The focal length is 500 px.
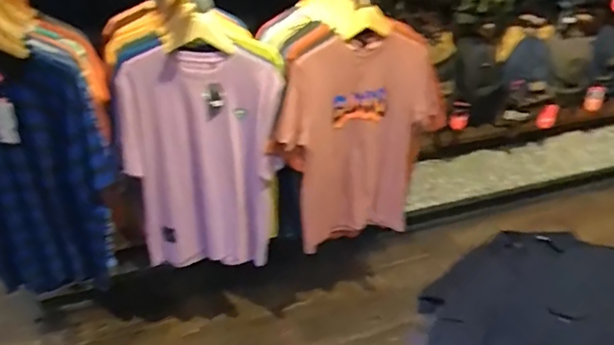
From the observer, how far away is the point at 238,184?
1.629m

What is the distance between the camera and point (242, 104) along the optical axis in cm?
143.5

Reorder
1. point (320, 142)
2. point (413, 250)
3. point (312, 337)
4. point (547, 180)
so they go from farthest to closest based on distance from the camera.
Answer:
1. point (547, 180)
2. point (413, 250)
3. point (312, 337)
4. point (320, 142)

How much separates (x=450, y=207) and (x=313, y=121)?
1192mm

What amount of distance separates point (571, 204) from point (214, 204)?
185.1 cm

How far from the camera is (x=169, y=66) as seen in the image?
137.1cm

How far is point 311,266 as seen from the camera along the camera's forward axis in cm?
212.1

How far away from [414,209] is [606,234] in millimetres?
903

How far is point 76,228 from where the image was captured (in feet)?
4.939

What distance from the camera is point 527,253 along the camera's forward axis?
133.5 cm

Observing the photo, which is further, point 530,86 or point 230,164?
point 530,86

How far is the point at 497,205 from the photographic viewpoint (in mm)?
2446

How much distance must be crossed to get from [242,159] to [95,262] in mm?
554

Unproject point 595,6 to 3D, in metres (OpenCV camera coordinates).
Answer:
(1.434, -0.826, 2.494)

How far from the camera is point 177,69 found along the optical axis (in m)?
1.379

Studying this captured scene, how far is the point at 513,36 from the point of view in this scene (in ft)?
8.377

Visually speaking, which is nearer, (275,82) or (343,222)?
(275,82)

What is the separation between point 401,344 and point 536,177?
1251mm

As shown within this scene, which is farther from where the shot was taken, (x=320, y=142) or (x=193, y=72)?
(x=320, y=142)

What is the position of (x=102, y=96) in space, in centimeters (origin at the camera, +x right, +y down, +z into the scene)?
(-60.8, -22.4, 149.0)

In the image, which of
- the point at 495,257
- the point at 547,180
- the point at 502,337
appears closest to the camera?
the point at 502,337

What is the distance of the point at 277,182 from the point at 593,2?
1950 millimetres

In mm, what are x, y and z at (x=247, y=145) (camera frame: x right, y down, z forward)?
(-181, -82, 1523)
